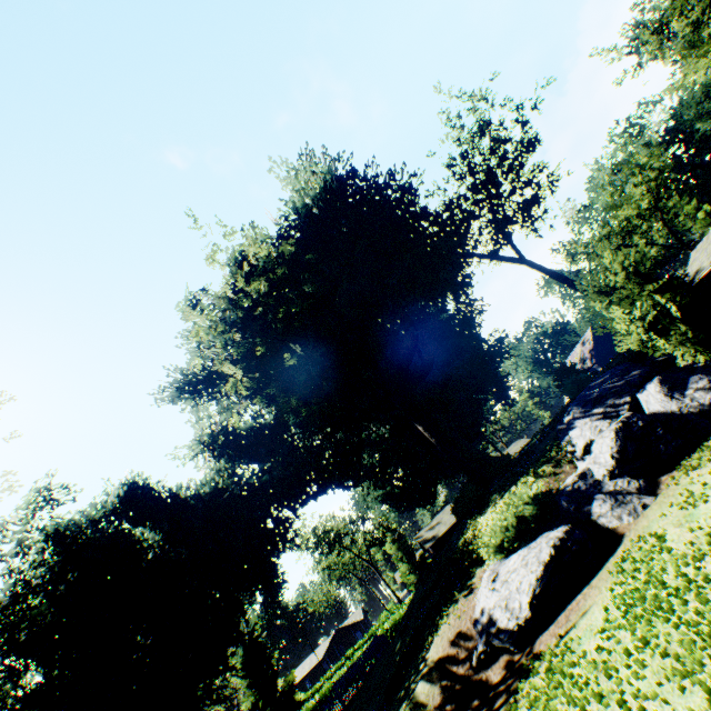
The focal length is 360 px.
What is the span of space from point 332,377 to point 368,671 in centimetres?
2124

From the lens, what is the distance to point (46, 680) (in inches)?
944

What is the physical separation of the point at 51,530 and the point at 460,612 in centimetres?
3436

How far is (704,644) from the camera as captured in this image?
14.0 ft

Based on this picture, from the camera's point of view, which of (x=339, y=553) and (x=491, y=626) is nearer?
(x=491, y=626)

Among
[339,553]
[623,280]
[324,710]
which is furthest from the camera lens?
[339,553]

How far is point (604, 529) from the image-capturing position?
383 inches

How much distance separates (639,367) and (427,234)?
14.2 meters

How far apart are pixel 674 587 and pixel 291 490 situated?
24983mm

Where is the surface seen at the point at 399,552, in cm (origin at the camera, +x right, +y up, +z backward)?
(806, -3623, -6531)

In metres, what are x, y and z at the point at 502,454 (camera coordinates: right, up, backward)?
(10.20, -6.89, -24.64)

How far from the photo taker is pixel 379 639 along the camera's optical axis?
31875 millimetres

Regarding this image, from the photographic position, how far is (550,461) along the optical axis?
13.3 meters

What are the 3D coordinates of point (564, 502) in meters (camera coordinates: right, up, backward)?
(6.24, -4.38, -10.59)

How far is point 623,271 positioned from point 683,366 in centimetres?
586

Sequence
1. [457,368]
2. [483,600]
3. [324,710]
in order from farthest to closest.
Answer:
[457,368] → [324,710] → [483,600]

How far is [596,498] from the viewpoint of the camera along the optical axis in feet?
33.4

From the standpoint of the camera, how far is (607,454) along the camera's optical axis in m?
11.0

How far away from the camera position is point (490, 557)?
11266 millimetres

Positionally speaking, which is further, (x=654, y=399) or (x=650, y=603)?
(x=654, y=399)

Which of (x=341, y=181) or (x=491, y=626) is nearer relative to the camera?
(x=491, y=626)

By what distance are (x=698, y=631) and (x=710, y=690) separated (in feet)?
3.08

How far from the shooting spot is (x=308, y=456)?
89.2ft
